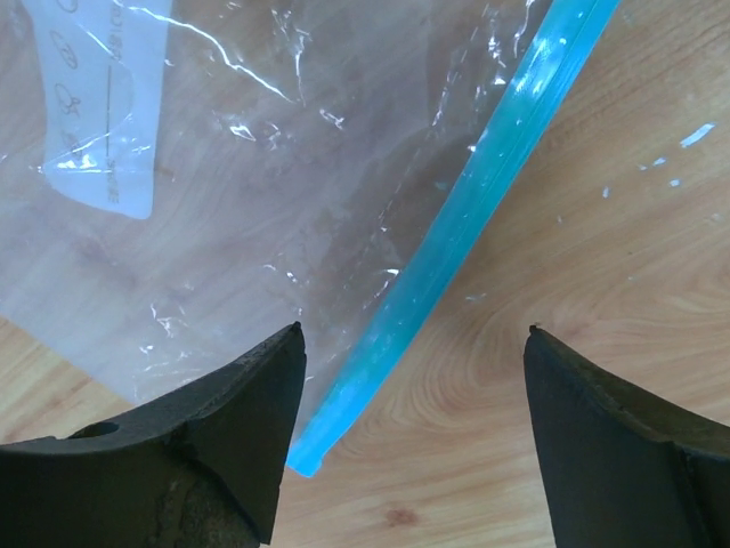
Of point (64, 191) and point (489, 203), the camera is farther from point (64, 191).
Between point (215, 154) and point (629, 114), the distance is 12.6 centimeters.
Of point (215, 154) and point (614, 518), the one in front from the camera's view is point (614, 518).
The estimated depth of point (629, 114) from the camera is 12.3 centimeters.
